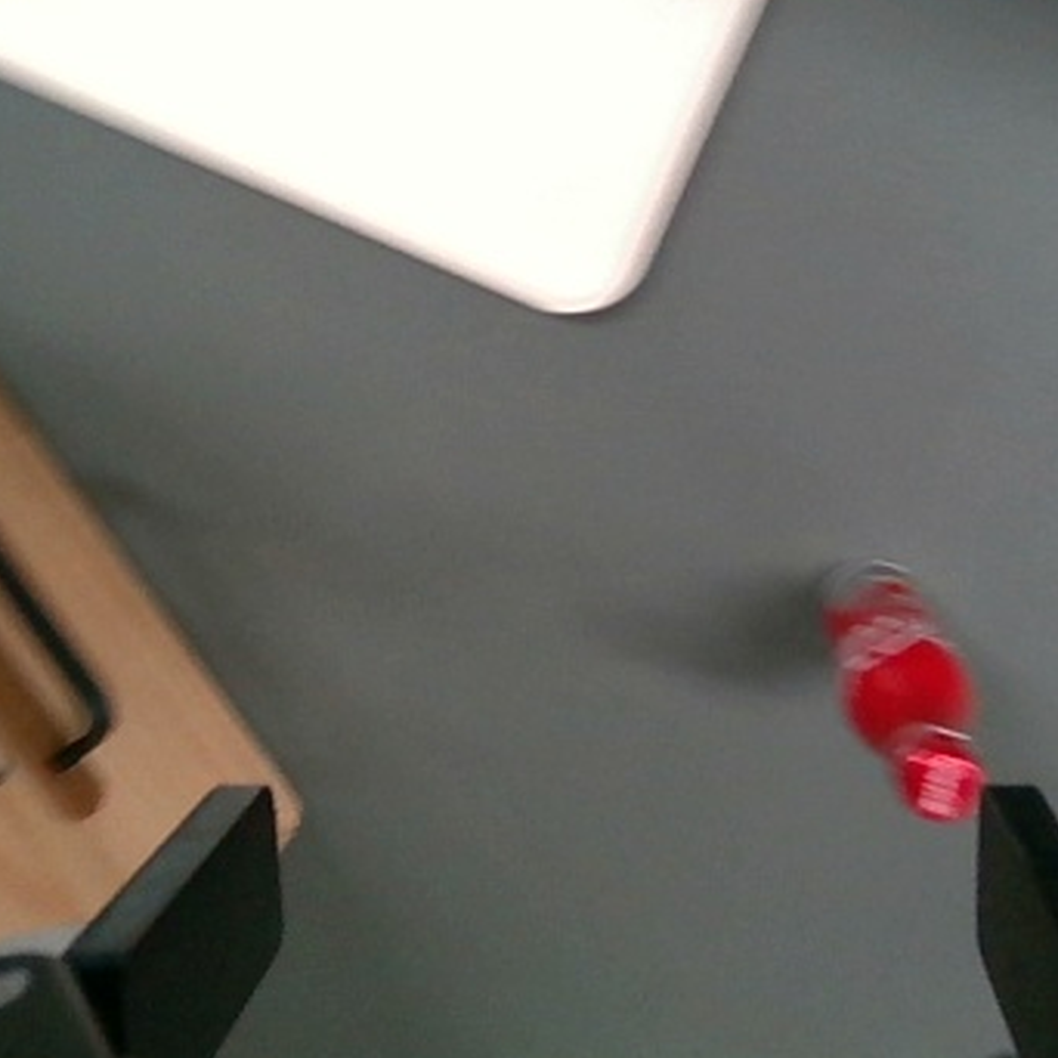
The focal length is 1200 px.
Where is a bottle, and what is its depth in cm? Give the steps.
Location: (904, 679)
Edge pixels: (851, 723), (956, 659)
Size in pixels = sqrt((956 - 851)^2 + (723 - 659)^2) = 123 px
True size: about 5.0 cm
Depth = focal length * true size / size in pixels = 1200 * 5.0 / 123 = 48.8 cm
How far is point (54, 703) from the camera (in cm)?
49.2
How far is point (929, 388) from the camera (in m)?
0.580
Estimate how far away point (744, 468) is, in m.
0.588
